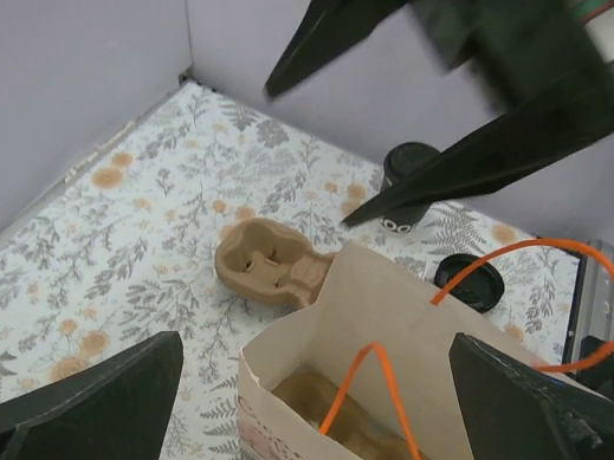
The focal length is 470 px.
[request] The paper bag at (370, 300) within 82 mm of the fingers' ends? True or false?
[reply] false
